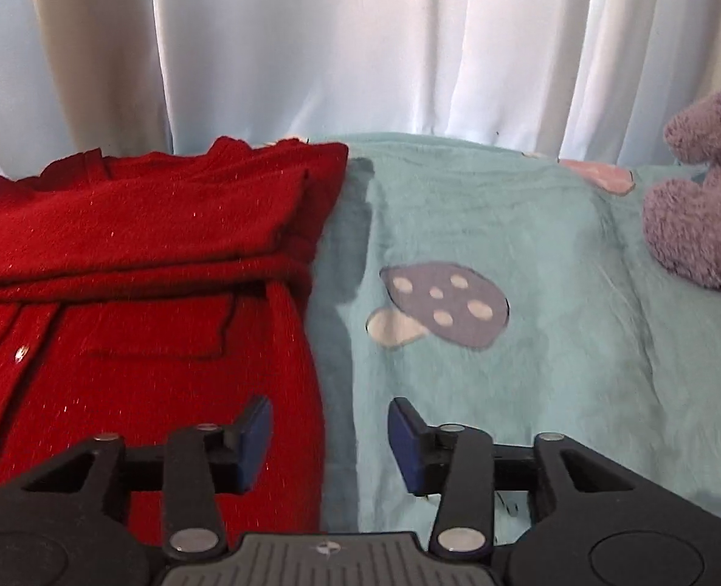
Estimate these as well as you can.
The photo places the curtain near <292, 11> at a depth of 42.4 cm.
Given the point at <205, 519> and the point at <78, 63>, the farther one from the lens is the point at <78, 63>.
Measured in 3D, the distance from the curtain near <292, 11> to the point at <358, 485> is 46.0 cm.
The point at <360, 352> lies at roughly 28.5 cm from the camera.
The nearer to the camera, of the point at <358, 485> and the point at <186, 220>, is the point at <358, 485>.
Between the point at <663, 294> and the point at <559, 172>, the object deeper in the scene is the point at <559, 172>.
